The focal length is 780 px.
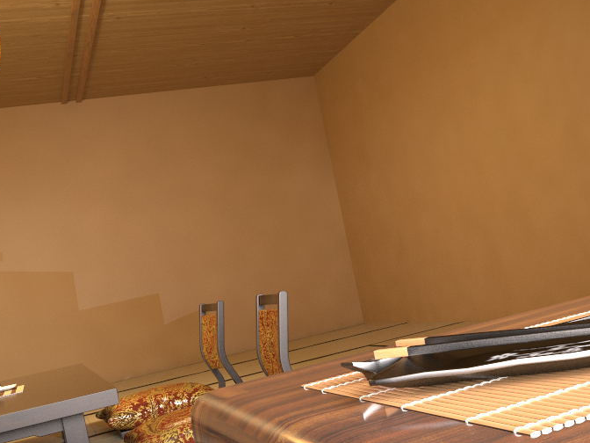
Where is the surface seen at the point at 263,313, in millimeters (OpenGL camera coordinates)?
(-127, -375, -3172)

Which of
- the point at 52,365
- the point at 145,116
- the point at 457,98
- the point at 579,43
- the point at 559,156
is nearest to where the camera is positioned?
the point at 579,43

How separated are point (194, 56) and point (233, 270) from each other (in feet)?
6.52

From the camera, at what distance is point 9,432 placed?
2455mm

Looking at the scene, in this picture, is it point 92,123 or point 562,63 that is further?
point 92,123

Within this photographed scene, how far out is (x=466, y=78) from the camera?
208 inches

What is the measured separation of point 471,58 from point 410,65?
0.84 m

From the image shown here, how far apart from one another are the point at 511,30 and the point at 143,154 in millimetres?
3671

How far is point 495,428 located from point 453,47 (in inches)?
209

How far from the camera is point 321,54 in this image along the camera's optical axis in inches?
280

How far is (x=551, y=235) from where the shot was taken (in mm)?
4678

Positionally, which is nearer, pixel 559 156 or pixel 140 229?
pixel 559 156

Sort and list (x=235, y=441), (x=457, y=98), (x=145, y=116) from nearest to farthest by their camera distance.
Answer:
(x=235, y=441) → (x=457, y=98) → (x=145, y=116)

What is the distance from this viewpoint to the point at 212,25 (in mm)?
5836

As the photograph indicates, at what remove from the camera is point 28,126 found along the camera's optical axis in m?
6.93

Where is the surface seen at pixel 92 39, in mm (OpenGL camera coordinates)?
(-1399, 1251, -5592)

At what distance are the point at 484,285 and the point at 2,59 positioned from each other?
376cm

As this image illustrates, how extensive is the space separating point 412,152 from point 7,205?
3.45 meters

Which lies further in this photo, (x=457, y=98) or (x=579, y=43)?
(x=457, y=98)

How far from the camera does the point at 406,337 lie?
219 inches

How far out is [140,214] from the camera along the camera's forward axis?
280 inches

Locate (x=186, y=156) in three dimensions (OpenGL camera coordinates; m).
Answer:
(-1.00, 0.60, -7.32)

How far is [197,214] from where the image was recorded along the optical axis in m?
7.28
